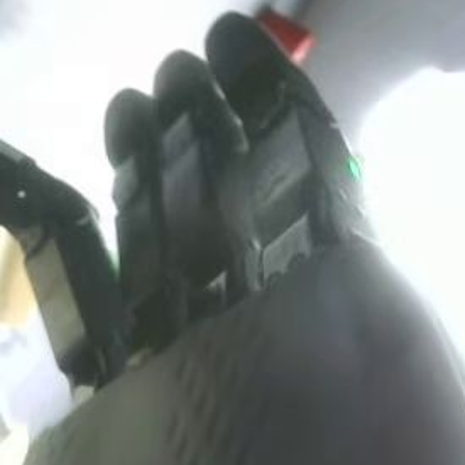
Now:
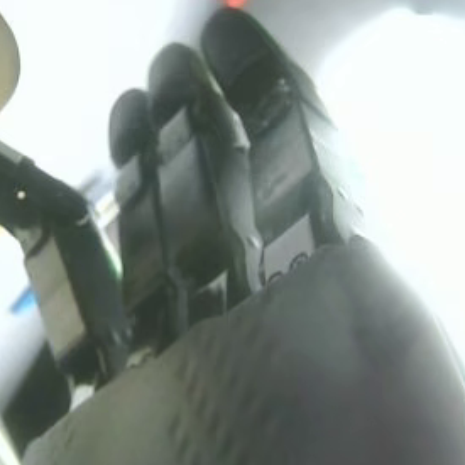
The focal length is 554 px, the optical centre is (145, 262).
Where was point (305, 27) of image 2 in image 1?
[346, 92]
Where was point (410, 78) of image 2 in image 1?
[442, 126]
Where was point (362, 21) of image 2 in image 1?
[395, 79]
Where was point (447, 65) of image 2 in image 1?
out of view
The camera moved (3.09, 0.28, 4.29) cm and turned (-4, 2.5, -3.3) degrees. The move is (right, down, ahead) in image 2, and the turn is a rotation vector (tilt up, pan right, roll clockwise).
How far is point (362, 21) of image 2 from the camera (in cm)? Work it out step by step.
Same point in image 1: (395, 79)
Lens distortion: small
With the camera's turn undone = (395, 79) rotated by (4, -2.5, 3.3) degrees = (383, 53)
Disparity in y = 53 - 21 = 32 px
Pixels from centre = 53 - 262 = -209 px
Depth = (focal length * move down - pixels from centre * move ahead) / disparity = (554 * 0.28 - (-209) * 4.29) / 32 = (155.12 - (-896.61)) / 32 = 1051.73 / 32 = 32.9 cm
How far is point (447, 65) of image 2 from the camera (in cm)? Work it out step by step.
Same point in image 1: out of view, so can't triangulate
Estimated depth: about 30.7 cm
